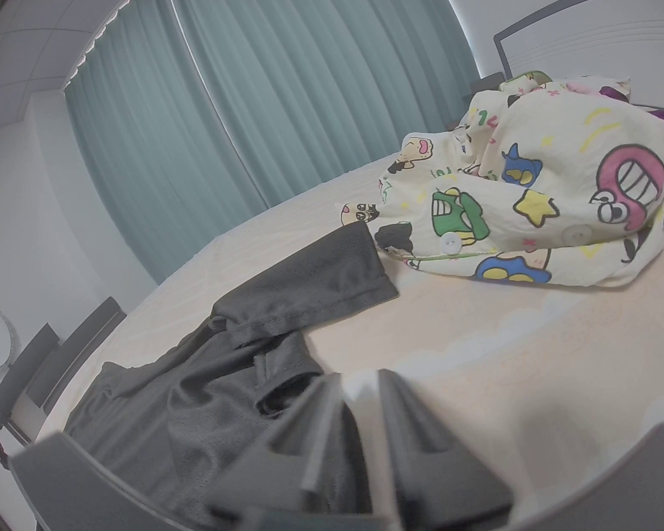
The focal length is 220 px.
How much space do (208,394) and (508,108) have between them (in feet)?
0.89

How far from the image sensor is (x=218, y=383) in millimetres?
127

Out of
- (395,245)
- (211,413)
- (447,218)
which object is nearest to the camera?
(211,413)

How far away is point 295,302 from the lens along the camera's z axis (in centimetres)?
15.6

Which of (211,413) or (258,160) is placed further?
(258,160)

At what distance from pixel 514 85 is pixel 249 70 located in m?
1.57

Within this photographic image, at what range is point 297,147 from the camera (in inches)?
51.49

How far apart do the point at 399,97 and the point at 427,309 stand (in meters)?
1.49

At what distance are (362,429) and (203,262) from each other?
2.433 ft

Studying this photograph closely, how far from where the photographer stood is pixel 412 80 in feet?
3.40

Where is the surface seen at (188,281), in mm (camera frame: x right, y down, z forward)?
(-398, 44, 548)

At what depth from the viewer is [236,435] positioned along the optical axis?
9.4cm

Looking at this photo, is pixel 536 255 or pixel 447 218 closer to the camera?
pixel 536 255

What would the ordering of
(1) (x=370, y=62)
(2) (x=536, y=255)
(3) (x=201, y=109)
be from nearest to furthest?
(2) (x=536, y=255), (1) (x=370, y=62), (3) (x=201, y=109)

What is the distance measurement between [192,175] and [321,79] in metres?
1.14

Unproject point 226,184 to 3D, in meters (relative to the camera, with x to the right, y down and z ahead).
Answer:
(-0.774, -0.582, 1.463)

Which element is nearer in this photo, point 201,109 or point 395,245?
point 395,245

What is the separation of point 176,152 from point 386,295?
1920mm

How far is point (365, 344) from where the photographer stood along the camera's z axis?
12.3cm

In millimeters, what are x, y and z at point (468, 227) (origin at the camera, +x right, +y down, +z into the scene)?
(92, -26, 130)

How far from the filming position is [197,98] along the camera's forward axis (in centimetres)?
114.3

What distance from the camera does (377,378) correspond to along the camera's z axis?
0.324ft

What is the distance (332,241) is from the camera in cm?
15.8
